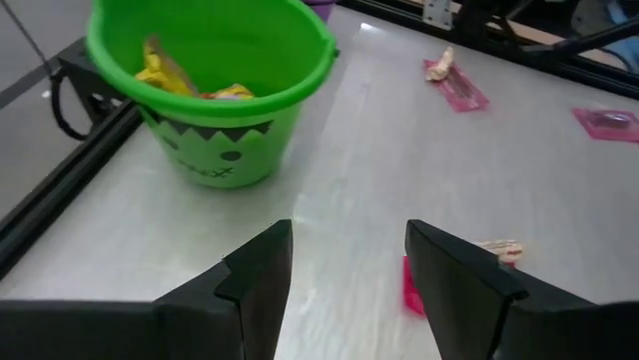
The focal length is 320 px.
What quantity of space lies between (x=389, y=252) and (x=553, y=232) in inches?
7.86

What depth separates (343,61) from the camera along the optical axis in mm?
470

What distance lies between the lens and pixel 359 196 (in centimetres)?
33.6

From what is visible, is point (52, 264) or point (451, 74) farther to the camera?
point (451, 74)

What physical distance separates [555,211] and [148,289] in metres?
0.428

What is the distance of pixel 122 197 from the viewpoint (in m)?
0.286

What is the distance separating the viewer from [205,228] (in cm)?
28.4

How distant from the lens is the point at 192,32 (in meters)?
0.292

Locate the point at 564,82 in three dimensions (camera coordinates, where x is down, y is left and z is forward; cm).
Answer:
(-17.4, -41.9, 55.3)

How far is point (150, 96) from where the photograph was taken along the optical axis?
0.185m

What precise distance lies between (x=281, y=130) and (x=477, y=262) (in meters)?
0.196

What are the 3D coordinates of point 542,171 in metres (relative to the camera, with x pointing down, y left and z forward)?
(-0.015, -0.282, 0.410)

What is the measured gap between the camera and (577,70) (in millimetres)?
560

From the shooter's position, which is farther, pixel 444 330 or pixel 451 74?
pixel 451 74

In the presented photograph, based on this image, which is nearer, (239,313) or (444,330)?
(239,313)

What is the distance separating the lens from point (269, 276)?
0.075 metres

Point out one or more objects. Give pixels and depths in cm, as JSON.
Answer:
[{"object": "green bucket", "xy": [215, 91], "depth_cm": 33.8}]

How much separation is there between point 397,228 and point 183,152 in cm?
20.8
